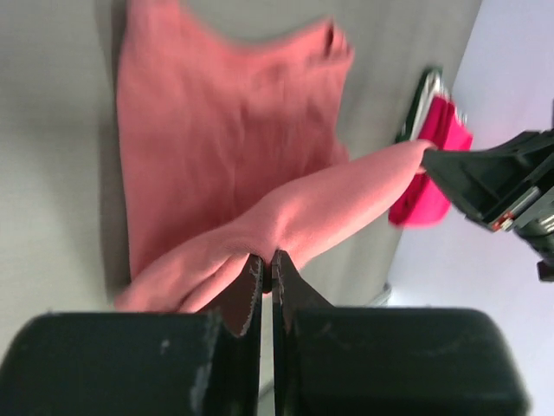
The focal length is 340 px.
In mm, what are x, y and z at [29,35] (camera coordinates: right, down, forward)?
(-118, -83, 160)

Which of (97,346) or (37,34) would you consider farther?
(37,34)

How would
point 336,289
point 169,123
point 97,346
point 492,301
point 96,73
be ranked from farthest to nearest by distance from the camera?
point 492,301 > point 336,289 > point 169,123 > point 96,73 > point 97,346

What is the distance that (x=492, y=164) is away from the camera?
30.7cm

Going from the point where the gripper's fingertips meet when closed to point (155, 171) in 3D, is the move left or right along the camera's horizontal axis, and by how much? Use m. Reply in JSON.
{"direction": "left", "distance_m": 0.081}

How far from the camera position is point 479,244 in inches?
27.84

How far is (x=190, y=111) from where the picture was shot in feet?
0.780

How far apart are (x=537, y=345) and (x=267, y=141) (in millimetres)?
706

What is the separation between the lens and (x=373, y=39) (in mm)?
383

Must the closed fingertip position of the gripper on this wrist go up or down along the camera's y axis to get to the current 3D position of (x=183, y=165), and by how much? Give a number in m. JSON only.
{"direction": "up", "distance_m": 0.051}

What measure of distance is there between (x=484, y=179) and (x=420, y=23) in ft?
0.878

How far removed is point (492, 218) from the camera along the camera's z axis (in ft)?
0.984

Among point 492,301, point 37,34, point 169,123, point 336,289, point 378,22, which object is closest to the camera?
point 37,34

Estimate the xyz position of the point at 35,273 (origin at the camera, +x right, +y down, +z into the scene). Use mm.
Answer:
(-145, 38, 202)

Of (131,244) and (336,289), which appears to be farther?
(336,289)

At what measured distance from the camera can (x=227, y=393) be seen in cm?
4.5

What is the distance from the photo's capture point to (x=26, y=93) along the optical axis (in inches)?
6.57

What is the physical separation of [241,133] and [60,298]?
178 millimetres

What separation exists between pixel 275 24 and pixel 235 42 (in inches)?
1.73

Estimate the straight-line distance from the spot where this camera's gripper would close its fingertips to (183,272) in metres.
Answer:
0.094

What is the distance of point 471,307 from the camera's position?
74.7cm

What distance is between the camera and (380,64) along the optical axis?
1.361 feet

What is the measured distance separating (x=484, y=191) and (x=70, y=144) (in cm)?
33.0

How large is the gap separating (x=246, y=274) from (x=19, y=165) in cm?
15.0

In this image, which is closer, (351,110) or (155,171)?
(155,171)

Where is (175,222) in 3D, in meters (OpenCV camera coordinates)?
(-0.078, 0.009, 0.257)

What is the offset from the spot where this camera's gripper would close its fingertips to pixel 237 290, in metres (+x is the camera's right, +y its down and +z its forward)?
(-0.008, 0.004, -0.057)
